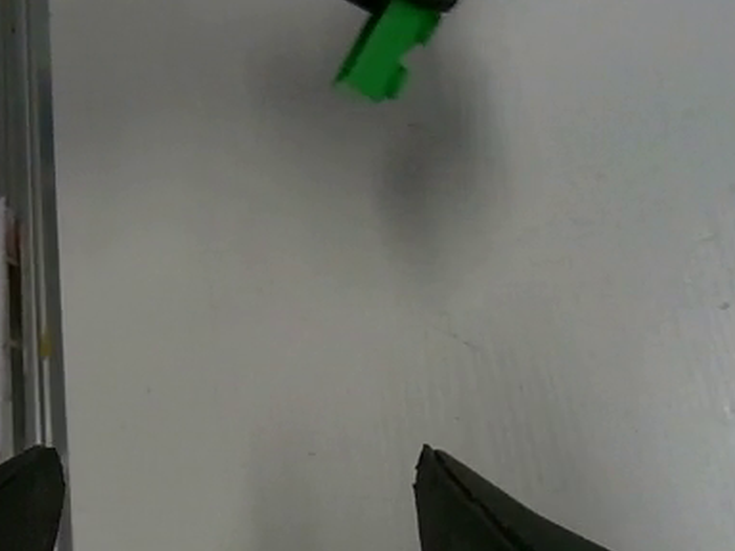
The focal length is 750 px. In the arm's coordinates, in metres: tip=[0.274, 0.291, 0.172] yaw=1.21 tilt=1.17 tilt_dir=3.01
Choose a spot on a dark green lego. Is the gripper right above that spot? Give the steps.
Dark green lego: at (374, 73)
Spot straight below the gripper: (447, 508)
Gap right in the picture ≈ 0.021 m (measured parallel to the ground, though from here the point appears left of the landing spot)
Gap up in the picture ≈ 0.101 m
Picture right, in the arm's axes = (cos(yaw), sin(yaw)) = (cos(1.21), sin(1.21)) = (0.353, 0.936)
Picture up, in the arm's axes = (-sin(yaw), cos(yaw)) = (-0.936, 0.353)
Move = gap right × picture right + gap up × picture up = 0.021 × (0.353, 0.936) + 0.101 × (-0.936, 0.353) = (-0.087, 0.055) m
New position = tip + move = (0.274, 0.291) + (-0.087, 0.055) = (0.187, 0.346) m
Length of the move = √((-0.087)² + 0.055²) = 0.103 m
Lined up (within 0.02 m)? 0.103 ≥ 0.02, so no
